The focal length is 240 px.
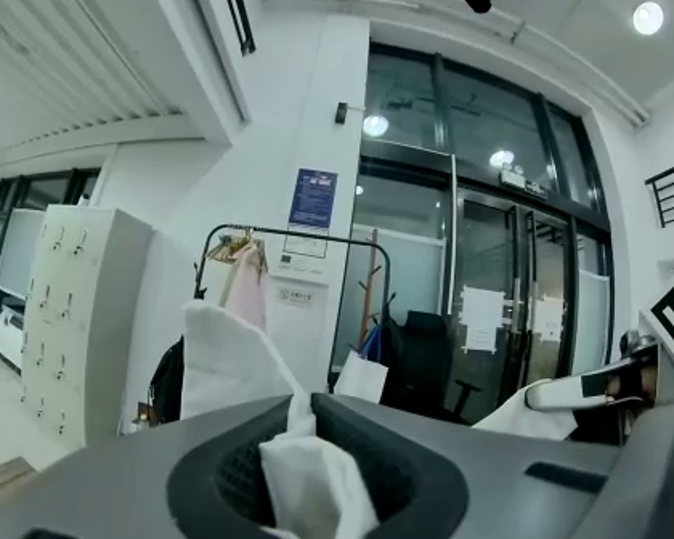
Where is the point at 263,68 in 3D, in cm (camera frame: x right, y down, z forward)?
(-68.4, -206.5, 199.3)

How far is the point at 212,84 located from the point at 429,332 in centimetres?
239.9

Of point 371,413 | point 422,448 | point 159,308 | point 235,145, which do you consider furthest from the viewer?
point 235,145

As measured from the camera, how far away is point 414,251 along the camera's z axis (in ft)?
7.145

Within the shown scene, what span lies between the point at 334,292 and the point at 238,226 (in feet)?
2.560

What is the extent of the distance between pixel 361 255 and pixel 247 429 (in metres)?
2.074

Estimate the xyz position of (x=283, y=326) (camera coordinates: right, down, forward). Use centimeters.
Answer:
(-37.2, 40.0, 163.6)

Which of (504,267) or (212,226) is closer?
(212,226)

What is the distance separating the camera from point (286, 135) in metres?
1.855

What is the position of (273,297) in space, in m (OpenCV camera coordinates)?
(-0.445, 0.199, 1.661)

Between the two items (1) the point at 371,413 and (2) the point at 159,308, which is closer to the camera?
(1) the point at 371,413

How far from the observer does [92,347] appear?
1.093 meters

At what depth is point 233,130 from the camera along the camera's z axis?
69.14 inches

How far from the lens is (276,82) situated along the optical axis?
6.442ft

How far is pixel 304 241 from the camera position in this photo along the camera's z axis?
5.608 ft

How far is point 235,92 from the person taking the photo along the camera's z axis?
1.542 metres

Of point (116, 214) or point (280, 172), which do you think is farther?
point (280, 172)

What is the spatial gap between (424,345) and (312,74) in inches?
104.68

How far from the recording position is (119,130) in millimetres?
1684

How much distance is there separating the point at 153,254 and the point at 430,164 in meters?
2.601

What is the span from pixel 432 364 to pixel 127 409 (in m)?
2.525

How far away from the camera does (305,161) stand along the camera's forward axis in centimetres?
181.9

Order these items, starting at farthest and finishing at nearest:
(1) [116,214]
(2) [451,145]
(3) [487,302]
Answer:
(2) [451,145]
(3) [487,302]
(1) [116,214]
